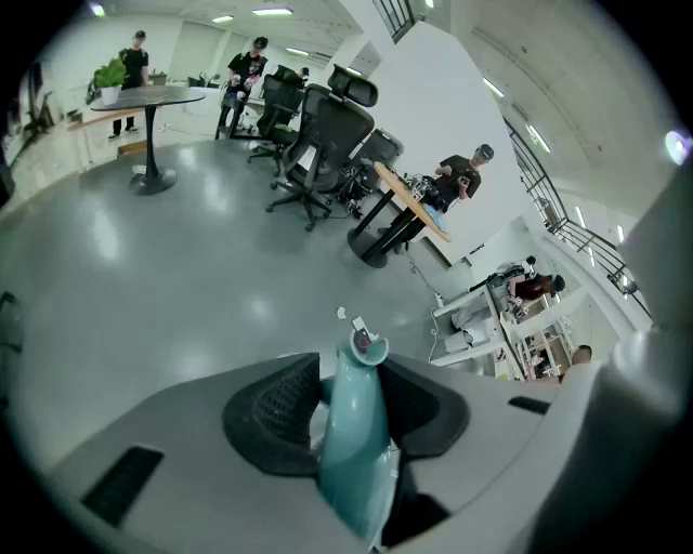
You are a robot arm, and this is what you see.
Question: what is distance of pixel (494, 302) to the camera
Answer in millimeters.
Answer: 1256 millimeters.

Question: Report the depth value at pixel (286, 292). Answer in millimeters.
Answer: 1030 millimeters.

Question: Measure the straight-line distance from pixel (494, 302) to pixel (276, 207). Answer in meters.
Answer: 2.246 meters.

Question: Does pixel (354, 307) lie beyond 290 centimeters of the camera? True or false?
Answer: False.

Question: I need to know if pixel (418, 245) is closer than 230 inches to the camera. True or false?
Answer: True.

